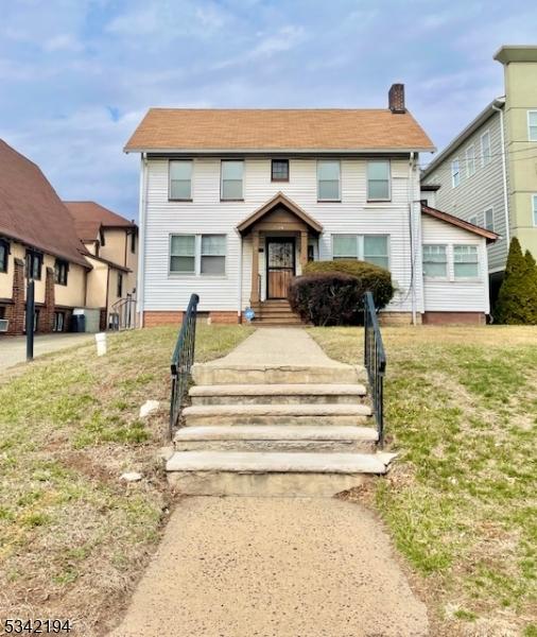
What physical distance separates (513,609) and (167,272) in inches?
610

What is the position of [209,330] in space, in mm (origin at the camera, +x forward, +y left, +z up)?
(10984, 1394, -289)

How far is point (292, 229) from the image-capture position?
16.0 metres

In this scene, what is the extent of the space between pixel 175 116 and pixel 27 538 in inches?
757

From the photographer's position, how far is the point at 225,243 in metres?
16.8

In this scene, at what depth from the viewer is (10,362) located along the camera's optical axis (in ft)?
32.6

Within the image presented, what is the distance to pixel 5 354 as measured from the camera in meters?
11.8

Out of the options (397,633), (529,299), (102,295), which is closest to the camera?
(397,633)

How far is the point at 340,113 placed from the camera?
1989 cm

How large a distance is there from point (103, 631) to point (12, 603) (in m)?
0.53

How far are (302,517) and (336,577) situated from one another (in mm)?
712

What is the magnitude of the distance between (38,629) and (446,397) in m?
4.24

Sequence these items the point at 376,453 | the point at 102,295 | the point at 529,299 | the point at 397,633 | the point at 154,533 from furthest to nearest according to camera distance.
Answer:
the point at 102,295 > the point at 529,299 > the point at 376,453 > the point at 154,533 > the point at 397,633

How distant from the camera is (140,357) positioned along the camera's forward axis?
6.89 m

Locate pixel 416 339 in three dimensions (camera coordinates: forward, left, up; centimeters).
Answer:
(874, -279, -39)

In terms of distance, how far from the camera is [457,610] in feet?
7.92

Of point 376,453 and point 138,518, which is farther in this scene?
point 376,453

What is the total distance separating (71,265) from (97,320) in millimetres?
3147

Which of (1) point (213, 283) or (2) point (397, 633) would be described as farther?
(1) point (213, 283)

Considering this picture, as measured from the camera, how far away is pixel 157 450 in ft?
13.9

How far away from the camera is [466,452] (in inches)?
160

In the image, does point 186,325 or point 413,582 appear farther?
point 186,325

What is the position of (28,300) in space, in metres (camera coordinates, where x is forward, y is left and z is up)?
(9.52, 4.93, 0.36)
